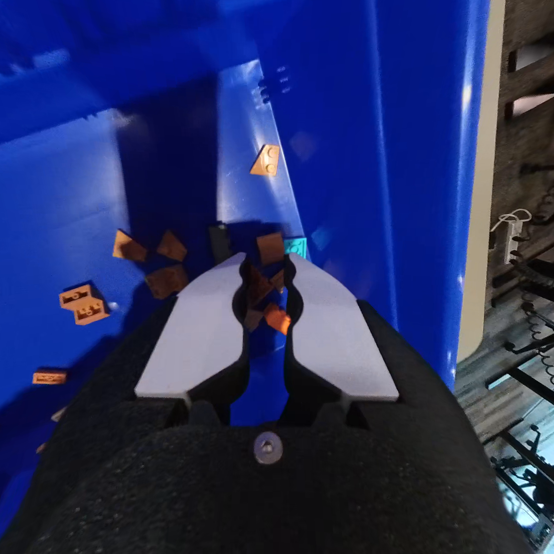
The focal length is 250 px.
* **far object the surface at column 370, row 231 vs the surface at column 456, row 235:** The surface at column 370, row 231
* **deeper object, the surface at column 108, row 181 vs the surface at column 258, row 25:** The surface at column 108, row 181
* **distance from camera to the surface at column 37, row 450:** 16.9 cm
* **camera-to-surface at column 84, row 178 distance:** 11.8 cm
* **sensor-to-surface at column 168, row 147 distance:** 12.4 cm
